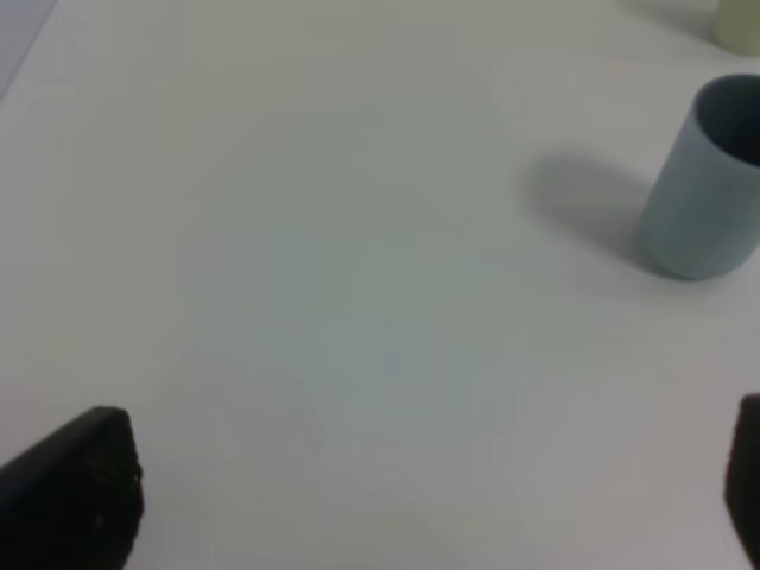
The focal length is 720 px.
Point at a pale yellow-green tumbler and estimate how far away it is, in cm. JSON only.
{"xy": [738, 24], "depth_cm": 50.7}
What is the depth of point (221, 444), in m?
0.328
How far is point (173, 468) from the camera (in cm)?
32.0
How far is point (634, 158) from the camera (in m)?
0.458
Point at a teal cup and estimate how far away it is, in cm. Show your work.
Pixel: (701, 220)
Edge pixels: (699, 93), (699, 279)
Size in pixels = 279 - 93 = 186 px
Actual size ≈ 10.2 cm
Depth = focal length · actual size / size in pixels = 720 · 10.2 / 186 = 39.5 cm
